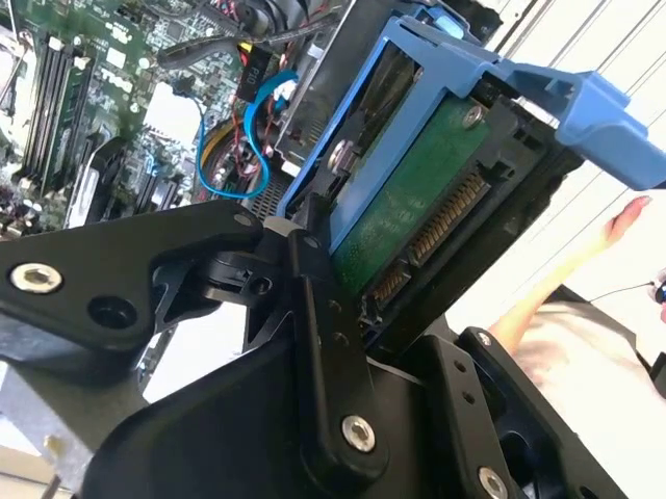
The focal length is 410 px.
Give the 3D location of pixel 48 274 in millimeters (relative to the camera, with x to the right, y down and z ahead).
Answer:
(-45, 4, 65)

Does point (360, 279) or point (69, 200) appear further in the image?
point (69, 200)

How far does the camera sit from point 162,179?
0.395 m

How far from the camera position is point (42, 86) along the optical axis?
1.118 feet

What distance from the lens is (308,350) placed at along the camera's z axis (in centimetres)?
7.8

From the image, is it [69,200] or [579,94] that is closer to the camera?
[579,94]

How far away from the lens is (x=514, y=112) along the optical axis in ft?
0.277

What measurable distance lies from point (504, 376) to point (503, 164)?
5.6 cm

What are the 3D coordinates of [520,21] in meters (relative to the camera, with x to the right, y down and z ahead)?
(0.155, -0.185, 0.333)

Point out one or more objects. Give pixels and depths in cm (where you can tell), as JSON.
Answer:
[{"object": "blue cable", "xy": [199, 156]}, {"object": "disk", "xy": [416, 166], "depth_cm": 10.7}]

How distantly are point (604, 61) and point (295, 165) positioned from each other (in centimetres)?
29.3

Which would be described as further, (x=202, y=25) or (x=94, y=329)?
(x=202, y=25)

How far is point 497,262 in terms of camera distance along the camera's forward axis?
1.541ft

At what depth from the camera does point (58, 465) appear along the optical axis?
0.061m

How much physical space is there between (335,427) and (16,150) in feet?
1.476

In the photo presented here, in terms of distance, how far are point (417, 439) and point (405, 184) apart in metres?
0.061

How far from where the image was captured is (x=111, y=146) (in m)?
0.339

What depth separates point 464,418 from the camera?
82 millimetres
